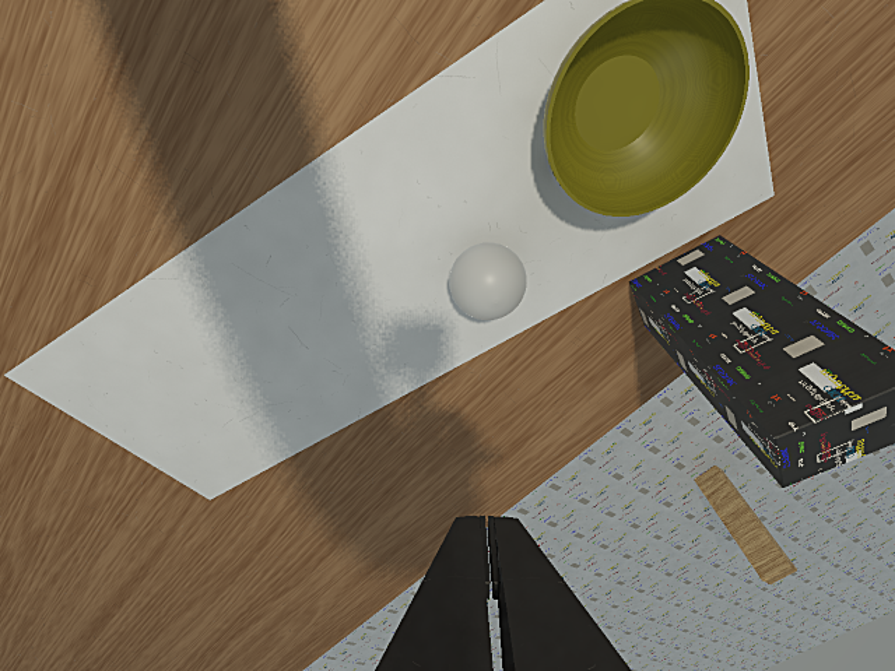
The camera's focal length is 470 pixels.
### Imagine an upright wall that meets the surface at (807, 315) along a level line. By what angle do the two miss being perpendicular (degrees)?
90 deg.

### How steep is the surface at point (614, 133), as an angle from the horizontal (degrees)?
0 deg.

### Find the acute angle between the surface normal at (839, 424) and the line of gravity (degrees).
0 deg.

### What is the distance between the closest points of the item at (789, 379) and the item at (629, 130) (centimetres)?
8 centimeters.

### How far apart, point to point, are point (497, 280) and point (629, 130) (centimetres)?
14 centimeters.

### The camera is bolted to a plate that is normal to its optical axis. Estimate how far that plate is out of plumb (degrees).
54 deg.

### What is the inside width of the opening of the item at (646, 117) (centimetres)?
12 centimeters.

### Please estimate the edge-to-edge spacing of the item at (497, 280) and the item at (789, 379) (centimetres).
11 centimeters.

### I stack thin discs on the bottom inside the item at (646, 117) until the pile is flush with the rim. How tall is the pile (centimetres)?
4 centimeters.

